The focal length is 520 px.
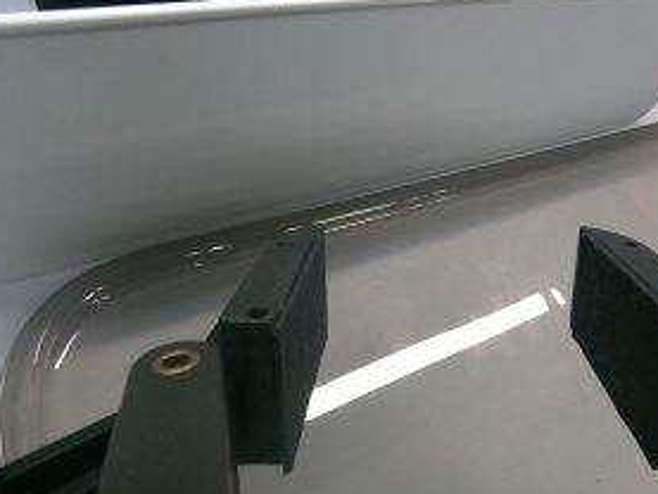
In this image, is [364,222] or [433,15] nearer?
[433,15]

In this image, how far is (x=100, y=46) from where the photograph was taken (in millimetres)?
94

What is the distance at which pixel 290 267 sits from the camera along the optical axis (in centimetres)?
8.4

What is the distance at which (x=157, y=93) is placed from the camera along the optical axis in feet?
0.352

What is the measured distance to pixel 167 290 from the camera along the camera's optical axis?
0.149 metres

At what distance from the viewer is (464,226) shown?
0.176m

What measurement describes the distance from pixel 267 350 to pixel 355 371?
0.255ft

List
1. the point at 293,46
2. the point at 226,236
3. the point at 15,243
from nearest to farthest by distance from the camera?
the point at 293,46
the point at 15,243
the point at 226,236

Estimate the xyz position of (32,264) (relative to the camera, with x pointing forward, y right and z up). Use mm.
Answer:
(139, -73, -4)

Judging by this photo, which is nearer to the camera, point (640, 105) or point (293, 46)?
point (293, 46)

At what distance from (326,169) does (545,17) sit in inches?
2.89

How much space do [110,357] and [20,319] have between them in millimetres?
25

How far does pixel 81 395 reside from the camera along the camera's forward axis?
13.1 centimetres

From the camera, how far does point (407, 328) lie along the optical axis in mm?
150

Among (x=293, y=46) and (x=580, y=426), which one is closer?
(x=293, y=46)

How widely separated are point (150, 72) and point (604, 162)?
182 mm

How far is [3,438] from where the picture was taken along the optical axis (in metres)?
0.123

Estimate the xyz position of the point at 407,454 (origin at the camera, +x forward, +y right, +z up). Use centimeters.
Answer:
(13.0, 2.0, -5.3)

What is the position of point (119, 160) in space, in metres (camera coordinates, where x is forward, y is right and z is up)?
(0.119, -0.045, 0.019)

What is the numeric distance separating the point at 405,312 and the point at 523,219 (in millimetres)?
63

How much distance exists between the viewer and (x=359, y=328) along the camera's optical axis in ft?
0.488

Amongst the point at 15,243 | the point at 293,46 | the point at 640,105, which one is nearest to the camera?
the point at 293,46

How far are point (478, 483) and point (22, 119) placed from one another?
0.418 ft
